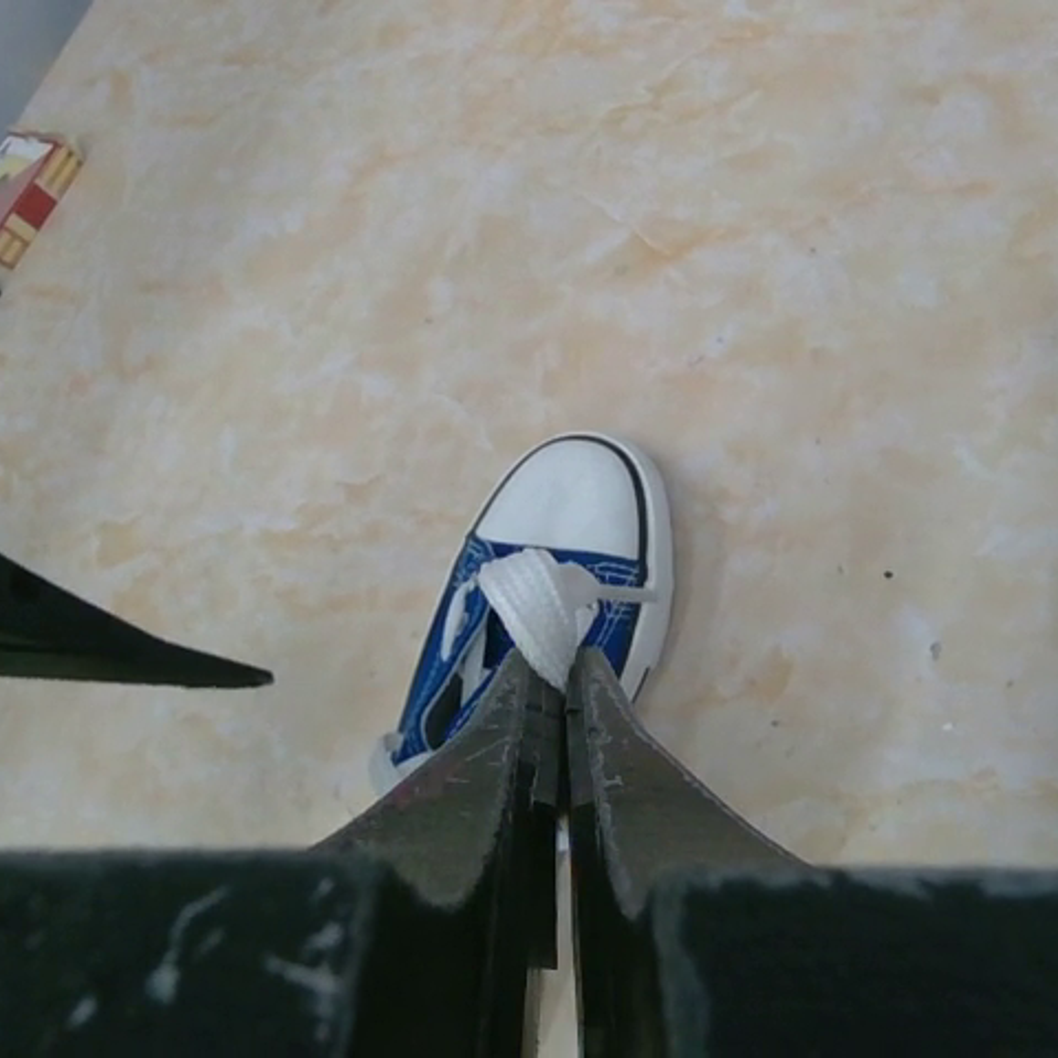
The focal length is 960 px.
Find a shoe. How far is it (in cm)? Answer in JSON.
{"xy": [583, 505], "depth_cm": 35.0}
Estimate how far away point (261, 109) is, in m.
0.598
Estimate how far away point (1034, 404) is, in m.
0.346
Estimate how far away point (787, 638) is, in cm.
34.8
